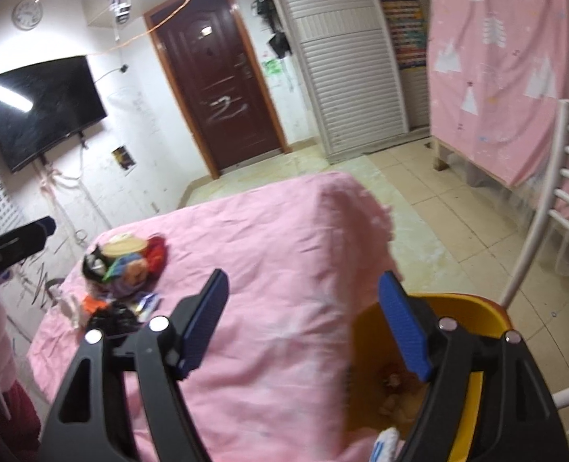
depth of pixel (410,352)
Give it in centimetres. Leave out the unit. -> 7.0
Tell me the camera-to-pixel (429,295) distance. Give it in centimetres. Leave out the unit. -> 26.5
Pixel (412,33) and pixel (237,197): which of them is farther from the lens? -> pixel (412,33)
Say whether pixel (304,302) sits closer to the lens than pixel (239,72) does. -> yes
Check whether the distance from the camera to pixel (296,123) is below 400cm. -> yes
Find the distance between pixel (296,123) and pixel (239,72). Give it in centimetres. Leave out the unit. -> 78.9
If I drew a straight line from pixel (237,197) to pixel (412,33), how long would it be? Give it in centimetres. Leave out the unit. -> 210.2
